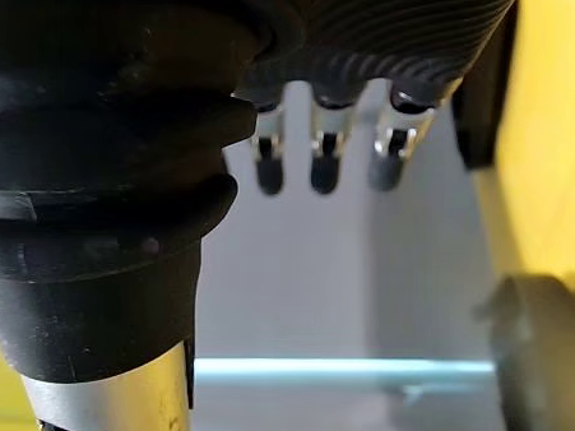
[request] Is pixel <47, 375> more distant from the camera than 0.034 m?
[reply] Yes.
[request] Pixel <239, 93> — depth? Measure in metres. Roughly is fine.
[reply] 0.11 m.
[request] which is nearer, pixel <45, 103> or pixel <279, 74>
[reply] Pixel <45, 103>.
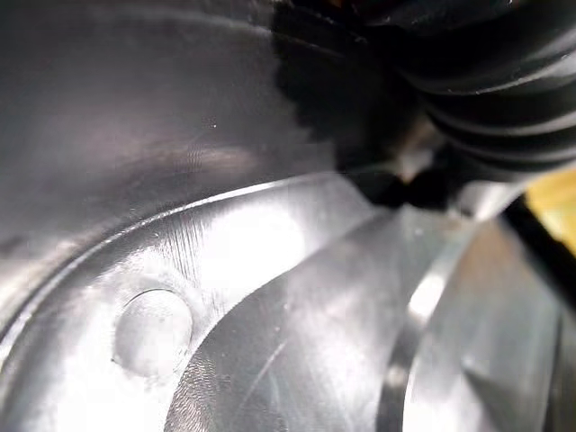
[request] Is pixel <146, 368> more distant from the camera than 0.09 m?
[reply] No.
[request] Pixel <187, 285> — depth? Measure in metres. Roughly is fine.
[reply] 0.07 m.
